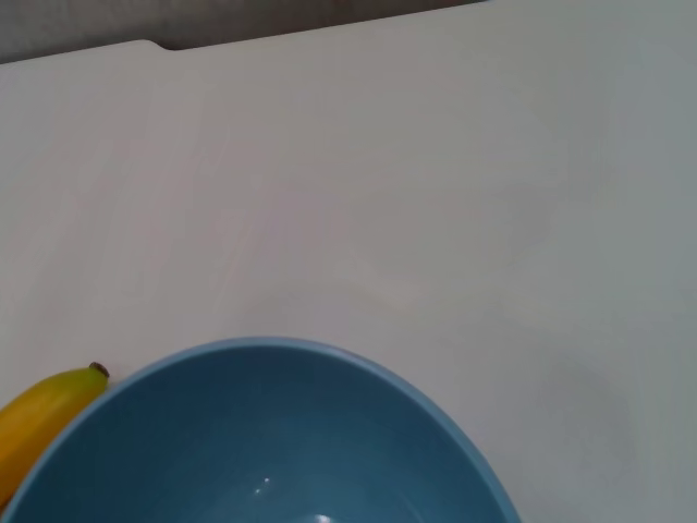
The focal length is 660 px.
Q1. From the camera's viewpoint, is the spot at pixel x=356, y=338 closer in than the spot at pixel x=198, y=238? (Y/N)
A1. Y

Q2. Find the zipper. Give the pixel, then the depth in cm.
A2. I don't see any zipper in this image.

Q3. Point to a banana.
A3. x=38, y=418

Q4. Give the depth of the spot at pixel x=587, y=295 relative to the camera. In cm, please. Reply in plain English.
A4. The estimated depth of the spot at pixel x=587, y=295 from the camera is 32.8 centimetres.

